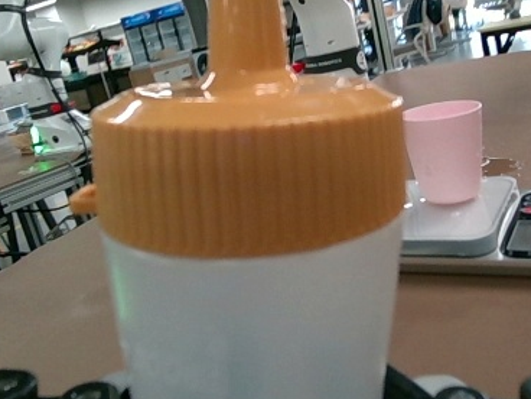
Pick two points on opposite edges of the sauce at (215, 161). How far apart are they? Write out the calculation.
True size ≈ 4.7 cm
Edge pixels: (94, 161), (406, 161)
Apparent size = 406 - 94 = 312 px
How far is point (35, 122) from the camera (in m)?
1.61
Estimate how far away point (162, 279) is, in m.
0.08
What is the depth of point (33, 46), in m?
1.57
